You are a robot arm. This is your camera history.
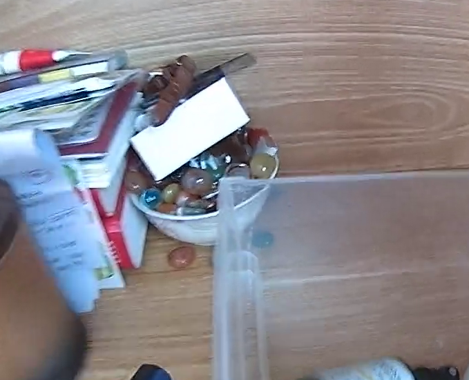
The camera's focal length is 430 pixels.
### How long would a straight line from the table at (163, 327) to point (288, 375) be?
89 mm

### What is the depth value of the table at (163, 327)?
266 mm

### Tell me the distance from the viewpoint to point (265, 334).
249 mm

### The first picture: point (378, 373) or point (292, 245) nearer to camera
Point (378, 373)

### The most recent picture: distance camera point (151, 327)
267 mm

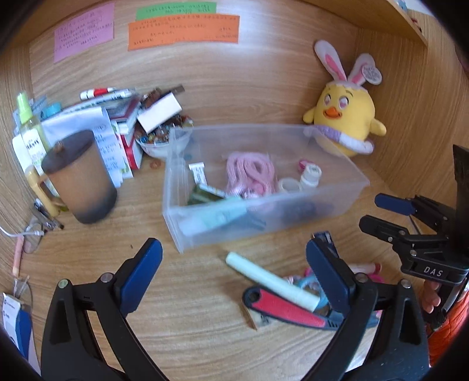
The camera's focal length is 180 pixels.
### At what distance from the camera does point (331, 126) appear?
317 mm

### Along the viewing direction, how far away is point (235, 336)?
133 mm

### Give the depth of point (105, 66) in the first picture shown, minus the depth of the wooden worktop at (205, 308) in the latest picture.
114 mm

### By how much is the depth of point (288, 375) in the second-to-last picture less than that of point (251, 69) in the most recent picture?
87 mm

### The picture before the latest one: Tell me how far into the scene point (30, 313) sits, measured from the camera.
201 mm

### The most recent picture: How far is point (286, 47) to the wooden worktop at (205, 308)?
469 mm

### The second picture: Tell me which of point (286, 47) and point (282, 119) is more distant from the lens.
Point (282, 119)

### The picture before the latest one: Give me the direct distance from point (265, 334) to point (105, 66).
201 mm

